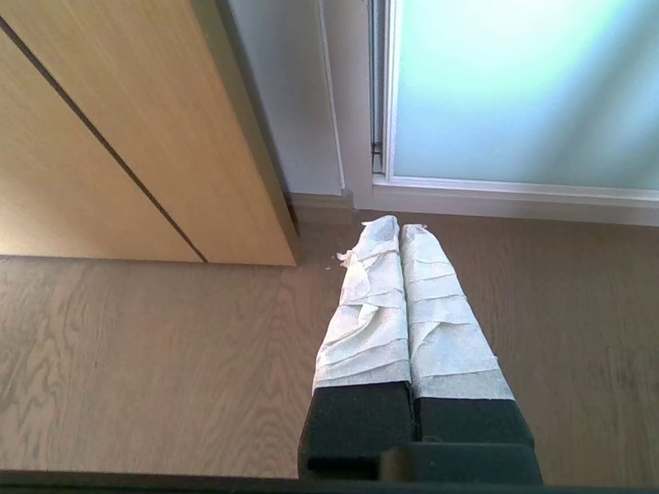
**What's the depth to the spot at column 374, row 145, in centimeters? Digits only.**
68.6

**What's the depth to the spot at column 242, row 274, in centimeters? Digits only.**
78.2

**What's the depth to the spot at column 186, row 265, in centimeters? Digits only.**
79.3

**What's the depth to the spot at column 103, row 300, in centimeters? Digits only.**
77.9

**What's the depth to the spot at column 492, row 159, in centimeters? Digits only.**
68.6

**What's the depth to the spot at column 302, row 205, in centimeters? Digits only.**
78.3

